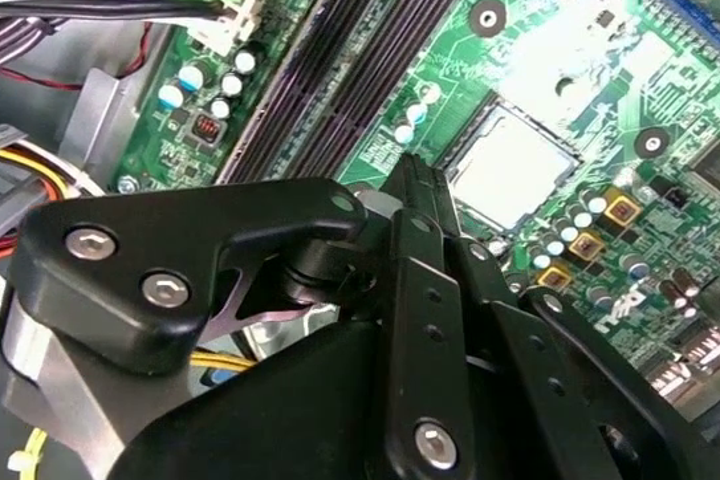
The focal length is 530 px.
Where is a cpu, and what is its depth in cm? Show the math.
Position in the image: (511, 167)
Opposite edges: (476, 215), (537, 133)
Size in the image = √((537 - 476)² + (215 - 133)²) = 102 px
Physical size ≈ 3.6 cm
Depth = focal length · physical size / size in the image = 530 · 3.6 / 102 = 18.7 cm
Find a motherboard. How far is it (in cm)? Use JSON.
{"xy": [696, 94], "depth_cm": 17.8}
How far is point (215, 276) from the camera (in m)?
0.08
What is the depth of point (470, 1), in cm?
16.4
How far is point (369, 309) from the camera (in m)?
0.10
